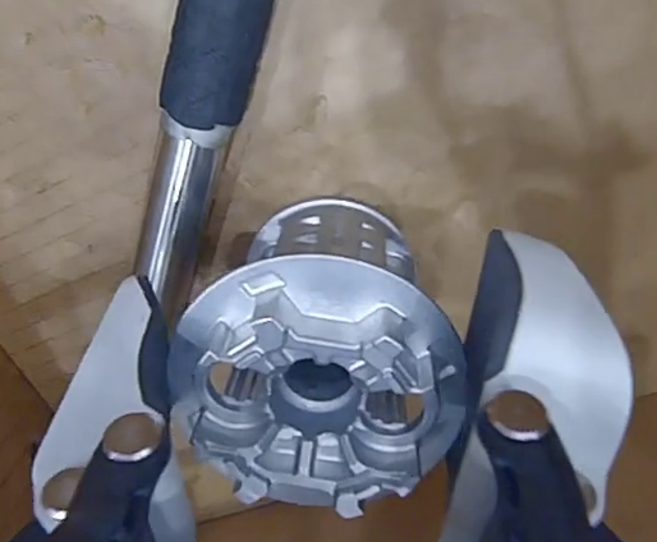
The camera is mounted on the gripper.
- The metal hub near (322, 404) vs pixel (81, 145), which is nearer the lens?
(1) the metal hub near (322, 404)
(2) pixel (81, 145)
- (1) the metal hub near (322, 404)
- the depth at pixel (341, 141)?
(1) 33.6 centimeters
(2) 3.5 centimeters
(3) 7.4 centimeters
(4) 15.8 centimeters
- (4) 15.8 centimeters
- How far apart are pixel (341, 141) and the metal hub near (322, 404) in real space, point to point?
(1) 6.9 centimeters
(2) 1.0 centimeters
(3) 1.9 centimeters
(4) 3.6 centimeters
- (1) 6.9 centimeters
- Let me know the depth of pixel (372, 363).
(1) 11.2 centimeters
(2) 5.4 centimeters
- (1) 11.2 centimeters
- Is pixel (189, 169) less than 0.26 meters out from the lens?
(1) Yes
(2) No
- (1) Yes
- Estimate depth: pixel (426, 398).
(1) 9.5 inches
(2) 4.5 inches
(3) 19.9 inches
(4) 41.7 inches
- (2) 4.5 inches
